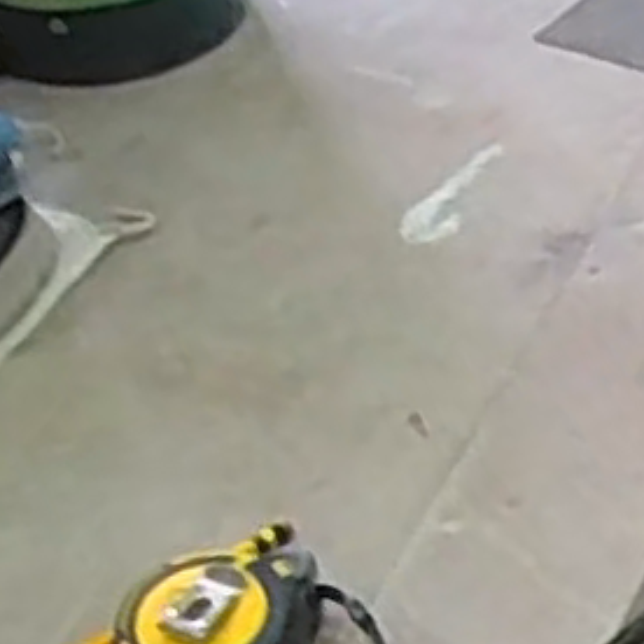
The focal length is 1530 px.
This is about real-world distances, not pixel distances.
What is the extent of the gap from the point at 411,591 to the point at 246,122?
1.165ft

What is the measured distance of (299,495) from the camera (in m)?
0.63

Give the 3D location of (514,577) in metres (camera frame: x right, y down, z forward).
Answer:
(0.074, 0.099, 0.588)

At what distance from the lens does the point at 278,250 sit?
75.5 cm

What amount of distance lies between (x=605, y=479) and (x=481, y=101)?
11.61 inches

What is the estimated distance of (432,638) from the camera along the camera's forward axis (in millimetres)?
567

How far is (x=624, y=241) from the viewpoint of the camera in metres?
0.74

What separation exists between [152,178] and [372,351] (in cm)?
18.7

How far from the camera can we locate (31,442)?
669 mm

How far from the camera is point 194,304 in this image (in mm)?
727

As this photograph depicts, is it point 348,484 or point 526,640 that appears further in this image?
point 348,484

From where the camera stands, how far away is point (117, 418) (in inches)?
26.41

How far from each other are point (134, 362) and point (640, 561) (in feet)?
0.80

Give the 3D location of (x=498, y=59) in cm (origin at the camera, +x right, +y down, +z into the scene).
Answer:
(10.2, -15.2, 88.0)

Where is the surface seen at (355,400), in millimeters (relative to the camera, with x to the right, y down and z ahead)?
(15, 34, 669)

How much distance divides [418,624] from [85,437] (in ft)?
0.58

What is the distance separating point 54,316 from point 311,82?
0.718 ft

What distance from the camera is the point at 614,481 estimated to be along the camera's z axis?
618 mm

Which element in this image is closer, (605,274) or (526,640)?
(526,640)

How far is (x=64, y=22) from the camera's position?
2.842 feet

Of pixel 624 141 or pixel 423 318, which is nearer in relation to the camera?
pixel 423 318

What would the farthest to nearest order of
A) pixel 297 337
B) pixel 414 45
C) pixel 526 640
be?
pixel 414 45
pixel 297 337
pixel 526 640

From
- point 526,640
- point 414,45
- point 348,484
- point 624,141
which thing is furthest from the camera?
point 414,45
